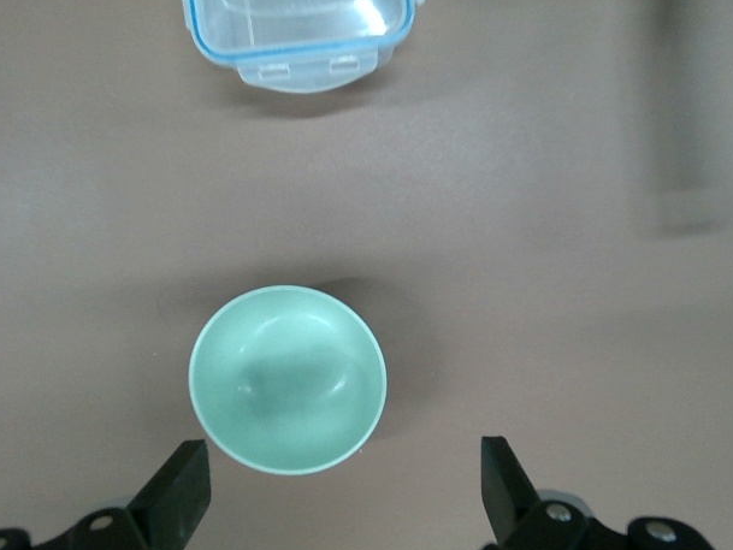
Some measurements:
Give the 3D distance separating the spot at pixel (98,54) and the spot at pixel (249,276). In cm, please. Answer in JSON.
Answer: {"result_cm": 18.8}
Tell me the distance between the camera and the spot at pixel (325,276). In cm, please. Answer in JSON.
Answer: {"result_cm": 35.4}
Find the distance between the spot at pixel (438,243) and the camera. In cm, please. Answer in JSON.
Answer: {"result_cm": 34.8}
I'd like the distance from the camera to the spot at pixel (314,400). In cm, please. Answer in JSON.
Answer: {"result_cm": 36.4}
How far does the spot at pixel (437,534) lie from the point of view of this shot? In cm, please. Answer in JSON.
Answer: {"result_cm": 38.2}
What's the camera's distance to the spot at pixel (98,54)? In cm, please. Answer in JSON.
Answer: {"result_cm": 33.1}
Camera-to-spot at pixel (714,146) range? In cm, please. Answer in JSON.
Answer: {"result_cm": 33.2}
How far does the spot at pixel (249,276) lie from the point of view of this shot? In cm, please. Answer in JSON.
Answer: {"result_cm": 35.5}
